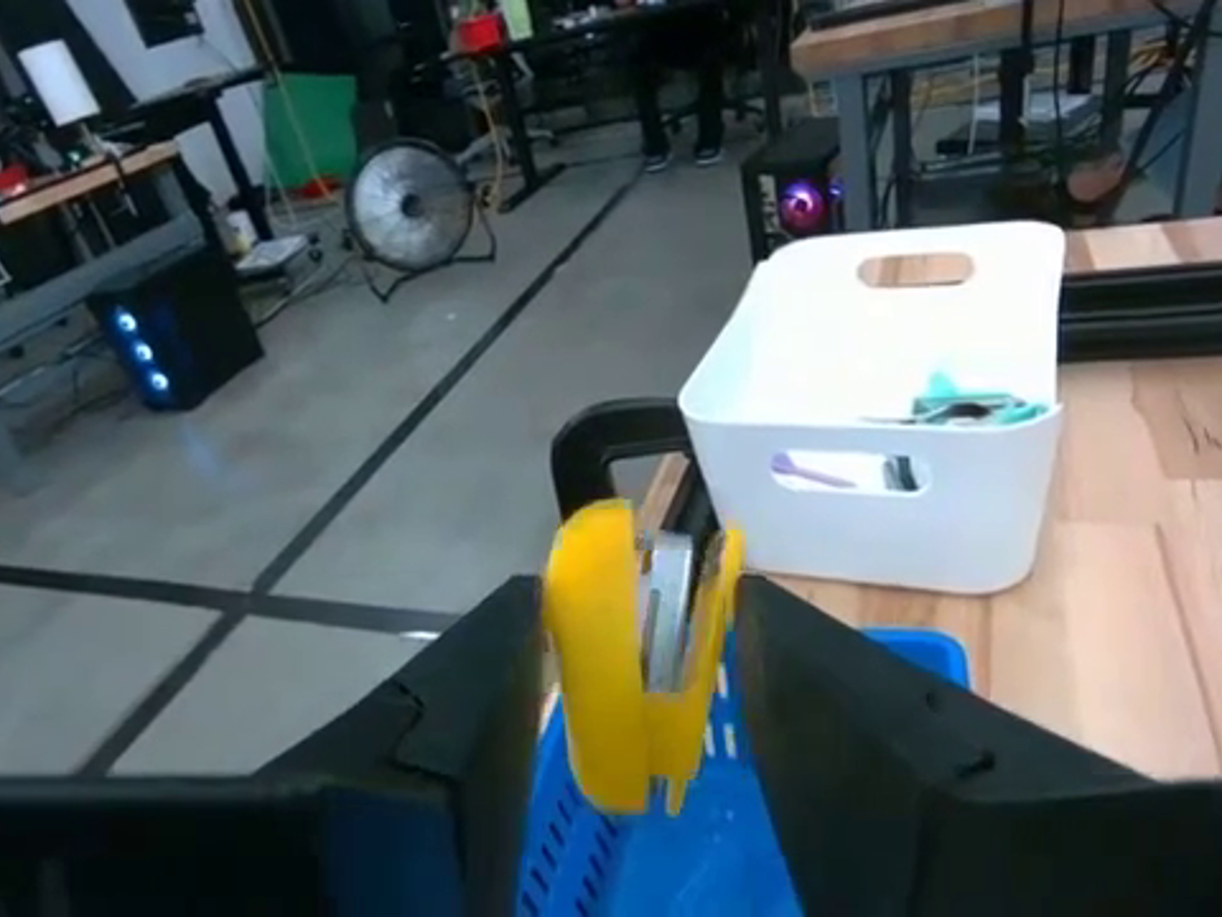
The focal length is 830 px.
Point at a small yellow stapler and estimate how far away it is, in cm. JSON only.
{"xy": [640, 597], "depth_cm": 10.6}
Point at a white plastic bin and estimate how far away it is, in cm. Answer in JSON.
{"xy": [826, 357], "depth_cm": 45.9}
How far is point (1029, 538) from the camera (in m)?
0.306
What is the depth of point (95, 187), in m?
2.903
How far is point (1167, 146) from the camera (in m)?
1.654
